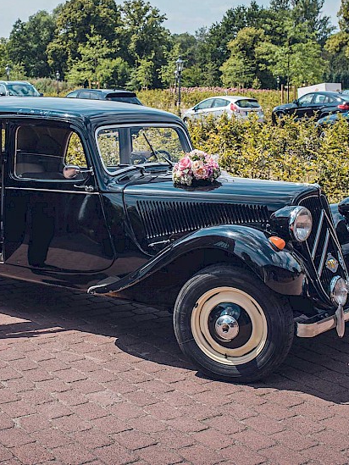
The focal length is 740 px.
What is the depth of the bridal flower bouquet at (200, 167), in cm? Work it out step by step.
Edge pixels: (172, 169), (221, 169)
Physical size ≈ 35.0 cm
Size in pixels = 221 − 172 = 49 px
Depth = focal length × physical size ÷ size in pixels = 740 × 35.0 ÷ 49 = 528.6 cm
